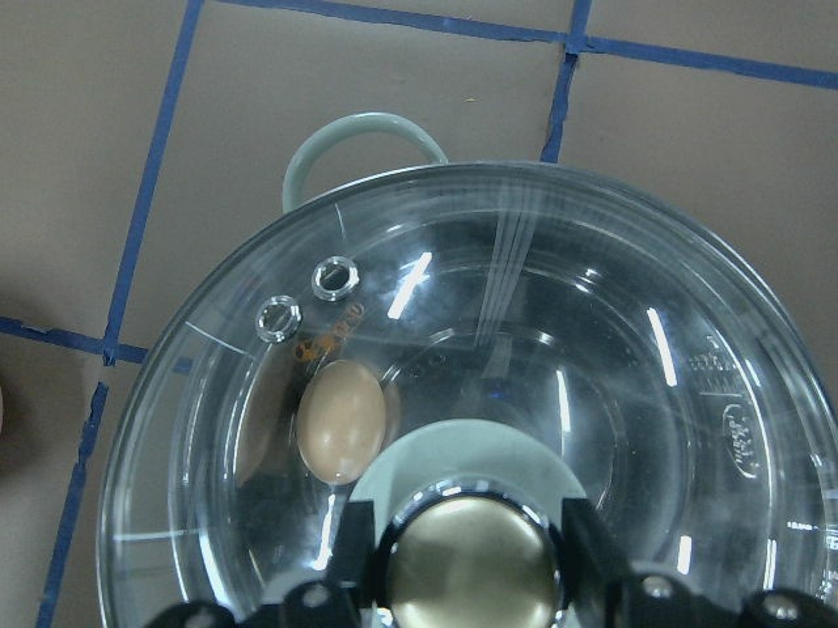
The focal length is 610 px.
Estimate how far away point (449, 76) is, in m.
0.369
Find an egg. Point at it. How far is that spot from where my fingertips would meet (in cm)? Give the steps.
Where the fingertips would meet: at (467, 537), depth ~ 16.0 cm
Egg: at (342, 415), depth ~ 27.6 cm
Ahead = object depth - fingertip depth = 27.6 - 16.0 = 11.6 cm
Right of the fingertips ~ -4.9 cm
Down from the fingertips ~ -1.2 cm
Total distance = sqrt(ahead**2 + right**2 + down**2) = sqrt(11.6**2 + (-4.9)**2 + (-1.2)**2) = 12.6 cm
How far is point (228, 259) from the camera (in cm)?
22.0
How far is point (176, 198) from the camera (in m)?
0.380
